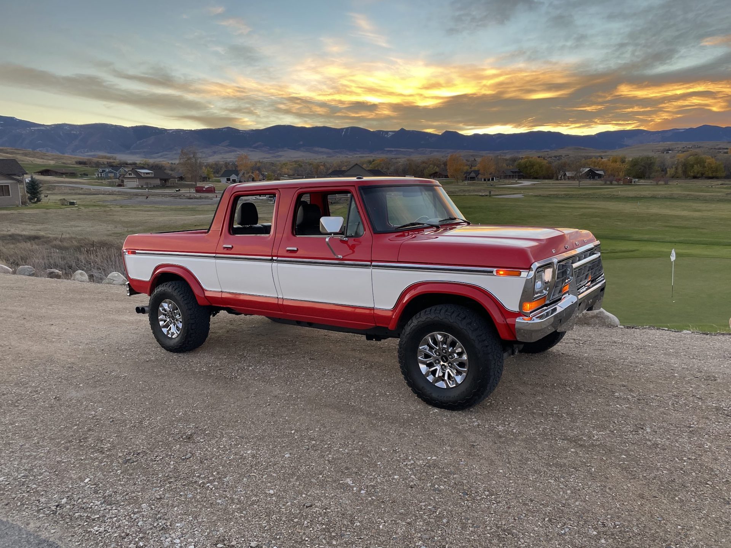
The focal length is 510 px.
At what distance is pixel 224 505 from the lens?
3.80 meters

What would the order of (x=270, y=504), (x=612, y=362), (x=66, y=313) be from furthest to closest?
(x=66, y=313) > (x=612, y=362) > (x=270, y=504)

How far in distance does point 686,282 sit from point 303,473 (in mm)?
15969

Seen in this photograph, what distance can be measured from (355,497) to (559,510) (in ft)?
4.90

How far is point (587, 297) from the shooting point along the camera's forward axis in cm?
572

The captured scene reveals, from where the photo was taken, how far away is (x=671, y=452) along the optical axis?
4.39 m

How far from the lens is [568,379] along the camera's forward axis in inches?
241

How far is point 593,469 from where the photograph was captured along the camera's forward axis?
13.7ft

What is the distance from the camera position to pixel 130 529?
3559 mm

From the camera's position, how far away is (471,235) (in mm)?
5305

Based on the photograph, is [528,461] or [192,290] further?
[192,290]

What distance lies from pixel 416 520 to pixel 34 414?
14.4 feet

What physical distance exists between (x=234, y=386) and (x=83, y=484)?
2.15 meters

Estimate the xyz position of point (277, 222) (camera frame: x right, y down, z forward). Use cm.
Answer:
(-107, -63, 620)

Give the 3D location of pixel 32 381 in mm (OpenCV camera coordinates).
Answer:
(-4241, 1364, 6457)

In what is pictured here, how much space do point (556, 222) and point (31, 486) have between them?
43902mm

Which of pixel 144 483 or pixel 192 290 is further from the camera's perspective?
pixel 192 290

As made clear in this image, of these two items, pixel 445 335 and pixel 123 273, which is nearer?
pixel 445 335

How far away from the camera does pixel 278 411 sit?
5.38 m

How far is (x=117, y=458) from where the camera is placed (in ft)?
14.8

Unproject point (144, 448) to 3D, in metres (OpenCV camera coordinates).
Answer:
(-2.05, 1.61, 4.70)

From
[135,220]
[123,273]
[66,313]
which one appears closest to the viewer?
[66,313]

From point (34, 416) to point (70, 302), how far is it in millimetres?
6647
